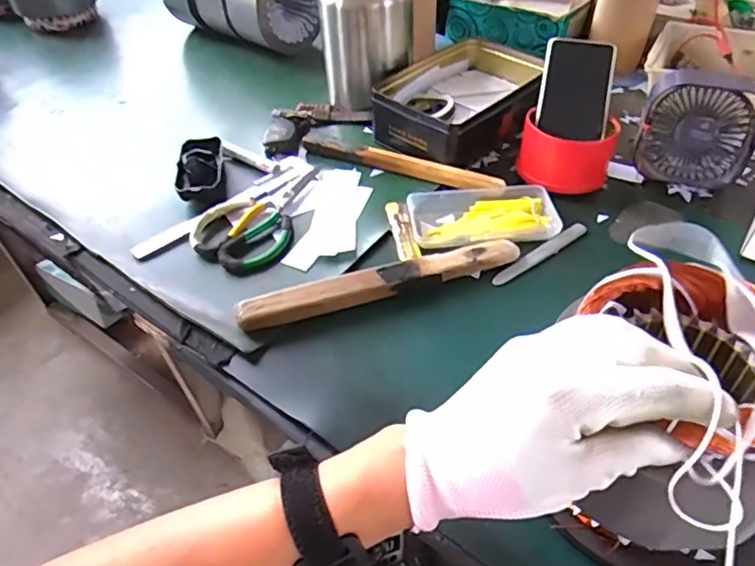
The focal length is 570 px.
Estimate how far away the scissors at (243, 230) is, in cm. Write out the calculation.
Edge pixels: (198, 222), (317, 173)
Real size parallel to the image plane: about 14.4 cm
Size in pixels = sqrt((317 - 198)^2 + (222 - 173)^2) = 129 px
Distance = focal length * real size / size in pixels = 570 * 14.4 / 129 = 63.6 cm
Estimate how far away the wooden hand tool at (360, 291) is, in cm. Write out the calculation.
Edge pixels: (236, 318), (519, 248)
Real size parallel to the image plane: about 28.1 cm
Size in pixels = sqrt((519 - 236)^2 + (318 - 248)^2) = 292 px
Distance = focal length * real size / size in pixels = 570 * 28.1 / 292 = 54.9 cm
